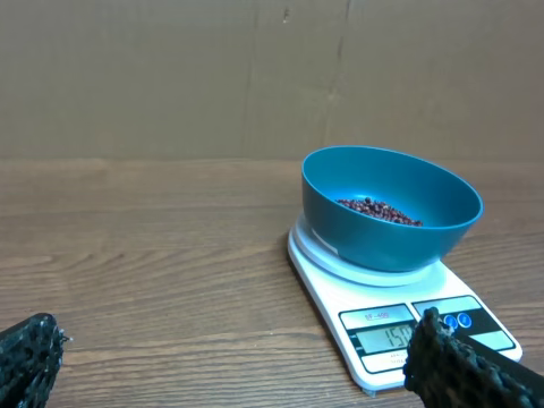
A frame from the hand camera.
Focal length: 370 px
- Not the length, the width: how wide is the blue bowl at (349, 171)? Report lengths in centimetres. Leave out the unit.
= 13.7
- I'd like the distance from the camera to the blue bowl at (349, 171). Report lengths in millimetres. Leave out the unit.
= 433
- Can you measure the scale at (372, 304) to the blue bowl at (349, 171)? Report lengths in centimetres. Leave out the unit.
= 16.9
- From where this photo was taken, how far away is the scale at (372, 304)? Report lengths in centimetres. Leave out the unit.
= 31.9
